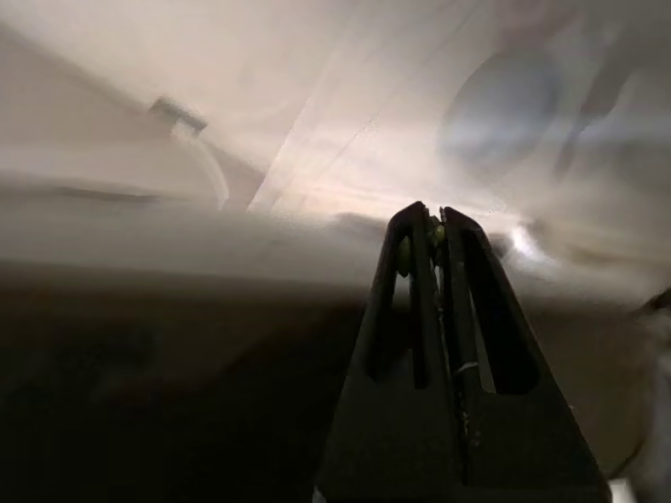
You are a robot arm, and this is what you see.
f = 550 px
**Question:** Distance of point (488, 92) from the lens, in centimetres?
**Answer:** Approximately 33.5cm

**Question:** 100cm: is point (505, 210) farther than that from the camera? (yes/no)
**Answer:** No

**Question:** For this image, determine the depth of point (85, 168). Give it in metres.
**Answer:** Approximately 1.134m

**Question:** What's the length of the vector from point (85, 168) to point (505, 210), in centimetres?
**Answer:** Approximately 90.7cm

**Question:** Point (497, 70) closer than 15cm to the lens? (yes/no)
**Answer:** No

